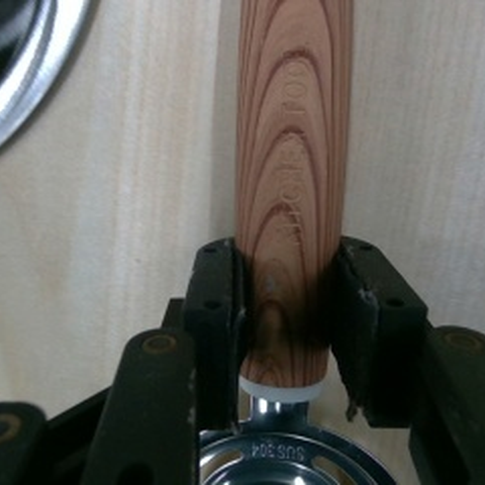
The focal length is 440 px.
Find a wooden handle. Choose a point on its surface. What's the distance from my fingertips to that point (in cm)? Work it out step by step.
Where the fingertips would meet: pixel (286, 271), depth ≈ 11.4 cm
Wooden handle: pixel (298, 31), depth ≈ 7.7 cm
Forward = object depth - fingertip depth = 7.7 - 11.4 = -3.7 cm
Right of the fingertips ≈ -0.1 cm
Down from the fingertips ≈ -4.5 cm
Straight-line distance = √(forward² + right² + down²) = √((-3.7)² + (-0.1)² + (-4.5)²) = 5.8 cm
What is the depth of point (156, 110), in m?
0.11
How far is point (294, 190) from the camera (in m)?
0.08
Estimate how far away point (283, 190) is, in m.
0.08
